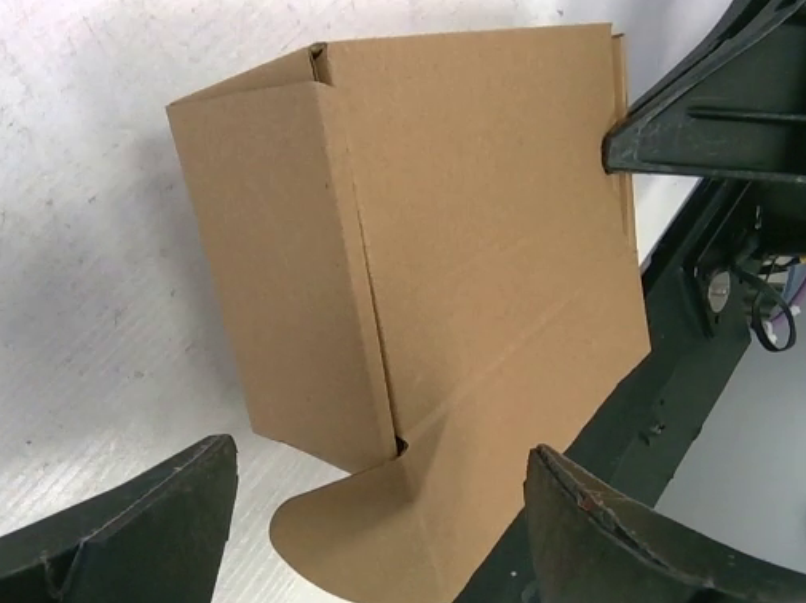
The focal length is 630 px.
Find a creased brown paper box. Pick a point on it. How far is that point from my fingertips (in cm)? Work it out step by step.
Where the fingertips would meet: pixel (377, 455), depth ≈ 14.9 cm
Creased brown paper box: pixel (414, 220), depth ≈ 14.8 cm
Forward = object depth − fingertip depth = 14.8 − 14.9 = -0.1 cm
Right of the fingertips ≈ 0.9 cm
Down from the fingertips ≈ -5.5 cm
Total distance = √(forward² + right² + down²) = √((-0.1)² + 0.9² + (-5.5)²) = 5.6 cm
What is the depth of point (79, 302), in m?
0.18
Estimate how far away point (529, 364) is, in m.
0.20
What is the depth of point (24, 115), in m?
0.17
